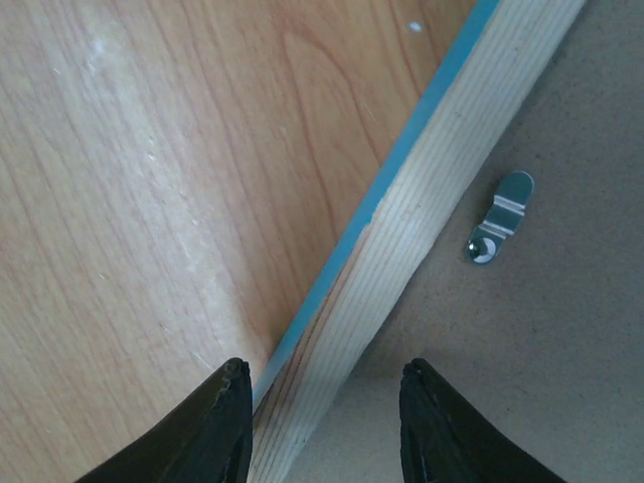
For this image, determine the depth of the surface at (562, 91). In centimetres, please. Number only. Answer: 8.7
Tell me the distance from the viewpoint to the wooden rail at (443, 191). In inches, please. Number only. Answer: 3.5
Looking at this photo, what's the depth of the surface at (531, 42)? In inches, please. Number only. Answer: 3.3
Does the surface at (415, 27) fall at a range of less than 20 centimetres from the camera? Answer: Yes
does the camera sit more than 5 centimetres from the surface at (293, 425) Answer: Yes
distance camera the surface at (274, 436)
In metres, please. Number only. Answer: 0.101
